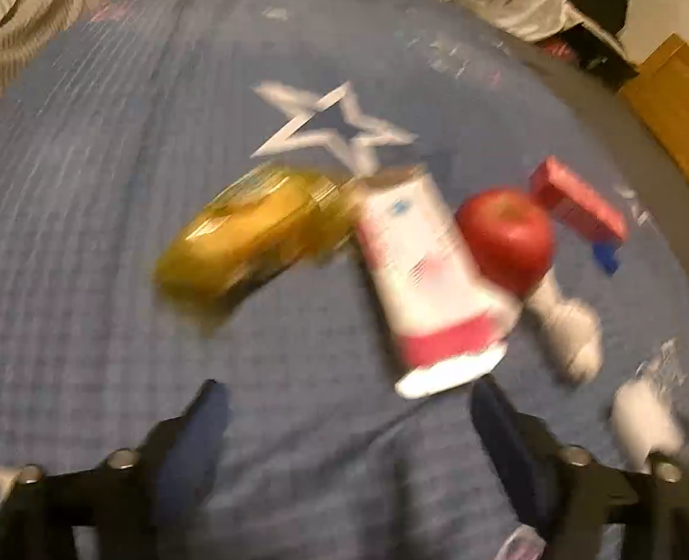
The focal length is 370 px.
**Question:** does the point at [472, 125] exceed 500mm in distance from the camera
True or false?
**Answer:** false

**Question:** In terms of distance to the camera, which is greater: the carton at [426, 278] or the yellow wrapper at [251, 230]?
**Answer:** the carton

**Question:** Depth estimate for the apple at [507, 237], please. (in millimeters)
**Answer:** 196mm

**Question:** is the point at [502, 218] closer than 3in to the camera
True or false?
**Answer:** false

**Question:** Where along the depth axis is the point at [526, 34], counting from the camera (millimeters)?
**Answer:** 1027mm

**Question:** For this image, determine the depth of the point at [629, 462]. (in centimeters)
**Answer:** 17.8cm

